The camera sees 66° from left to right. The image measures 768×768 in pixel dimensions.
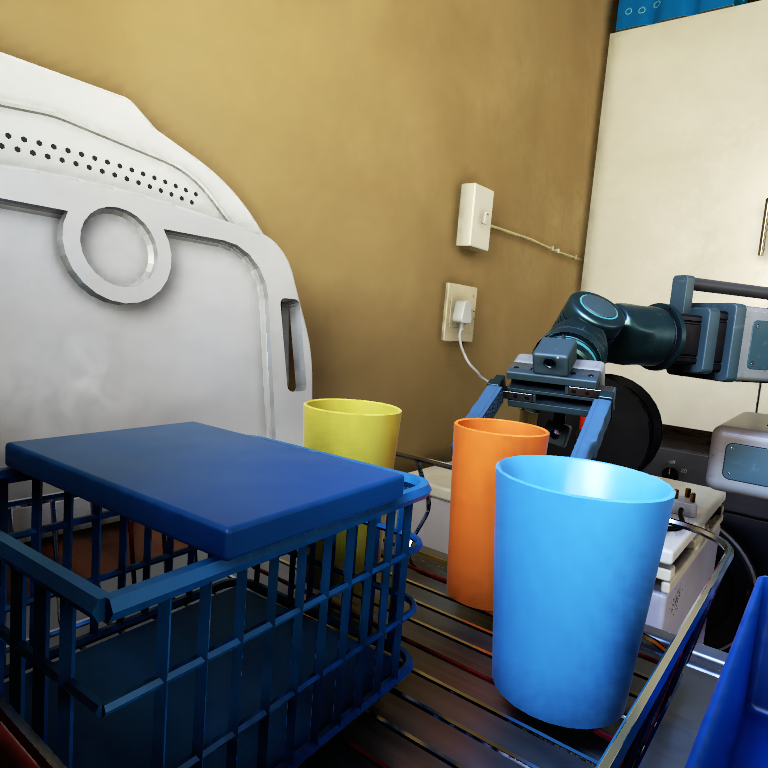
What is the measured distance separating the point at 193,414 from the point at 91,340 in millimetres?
133

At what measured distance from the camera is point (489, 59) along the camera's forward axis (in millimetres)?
1216

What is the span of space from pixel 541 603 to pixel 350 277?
742 millimetres

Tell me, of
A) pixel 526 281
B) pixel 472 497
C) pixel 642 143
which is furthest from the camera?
pixel 642 143

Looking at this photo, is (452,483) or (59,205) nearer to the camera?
(452,483)

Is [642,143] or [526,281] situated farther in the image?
[642,143]

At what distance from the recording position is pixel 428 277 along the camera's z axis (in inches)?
45.04

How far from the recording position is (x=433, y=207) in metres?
1.127

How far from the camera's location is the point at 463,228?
119.0cm

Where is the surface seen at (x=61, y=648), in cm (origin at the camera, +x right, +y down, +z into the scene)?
(-9.9, 8.1, 18.2)

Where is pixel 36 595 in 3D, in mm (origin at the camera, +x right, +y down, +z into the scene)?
(-111, 68, 190)

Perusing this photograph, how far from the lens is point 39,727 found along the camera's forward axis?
0.195m

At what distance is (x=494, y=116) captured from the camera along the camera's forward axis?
4.136ft

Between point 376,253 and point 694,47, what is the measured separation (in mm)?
1194

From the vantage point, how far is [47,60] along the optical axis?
579 millimetres

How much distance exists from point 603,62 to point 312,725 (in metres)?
1.909

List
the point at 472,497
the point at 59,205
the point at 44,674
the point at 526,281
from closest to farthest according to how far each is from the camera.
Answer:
1. the point at 44,674
2. the point at 472,497
3. the point at 59,205
4. the point at 526,281

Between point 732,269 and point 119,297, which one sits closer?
point 119,297

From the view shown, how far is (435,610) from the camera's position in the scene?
412 mm

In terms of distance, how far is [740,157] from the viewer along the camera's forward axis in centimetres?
150.8

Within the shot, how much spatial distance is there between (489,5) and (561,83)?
38.9cm

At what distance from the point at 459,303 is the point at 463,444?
0.821 meters

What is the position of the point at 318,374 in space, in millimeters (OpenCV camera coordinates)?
(-103, -15, 937)
